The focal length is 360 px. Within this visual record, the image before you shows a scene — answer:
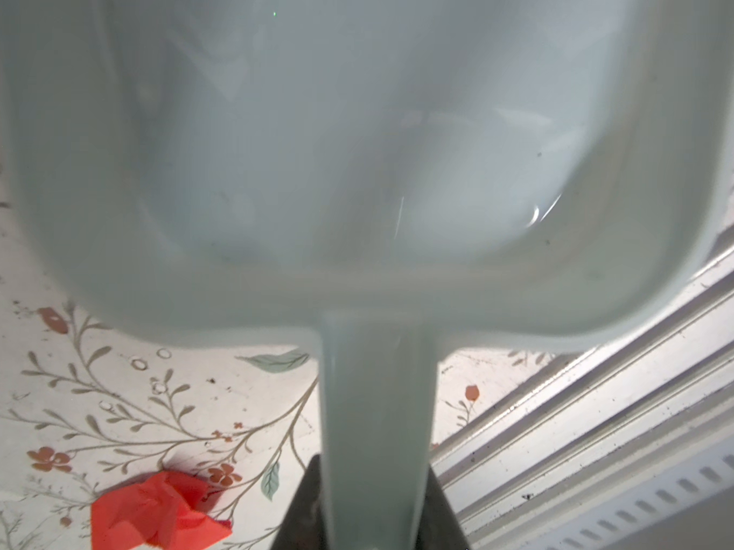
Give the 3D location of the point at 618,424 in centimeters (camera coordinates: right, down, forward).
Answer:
(11.1, 6.2, 16.1)

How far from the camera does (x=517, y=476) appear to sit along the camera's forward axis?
17.7 centimetres

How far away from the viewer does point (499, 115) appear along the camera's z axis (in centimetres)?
8.6

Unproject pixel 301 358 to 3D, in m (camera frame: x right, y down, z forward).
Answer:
(-0.025, 0.029, 0.137)

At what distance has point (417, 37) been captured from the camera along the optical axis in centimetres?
8.2

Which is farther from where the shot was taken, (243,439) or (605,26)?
(243,439)

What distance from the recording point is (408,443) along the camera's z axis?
0.069 meters

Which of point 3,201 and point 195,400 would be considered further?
point 195,400

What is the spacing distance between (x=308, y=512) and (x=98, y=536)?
0.158 meters

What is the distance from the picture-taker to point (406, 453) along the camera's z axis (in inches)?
2.74

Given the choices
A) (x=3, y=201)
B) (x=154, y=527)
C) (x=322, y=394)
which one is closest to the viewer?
(x=322, y=394)

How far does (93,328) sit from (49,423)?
6.1cm

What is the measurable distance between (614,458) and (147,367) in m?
0.207

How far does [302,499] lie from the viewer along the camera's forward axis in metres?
0.081

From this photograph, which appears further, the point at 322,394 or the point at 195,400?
the point at 195,400

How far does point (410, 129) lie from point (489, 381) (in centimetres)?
10.1

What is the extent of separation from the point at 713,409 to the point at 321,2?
7.94 inches

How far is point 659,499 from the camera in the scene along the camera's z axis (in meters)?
0.184

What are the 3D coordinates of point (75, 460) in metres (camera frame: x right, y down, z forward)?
(-0.133, 0.080, 0.167)

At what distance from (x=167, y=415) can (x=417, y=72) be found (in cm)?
15.3

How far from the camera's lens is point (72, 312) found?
126 mm

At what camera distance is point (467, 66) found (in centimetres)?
8.3

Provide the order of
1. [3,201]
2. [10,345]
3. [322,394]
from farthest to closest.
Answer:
[10,345], [3,201], [322,394]
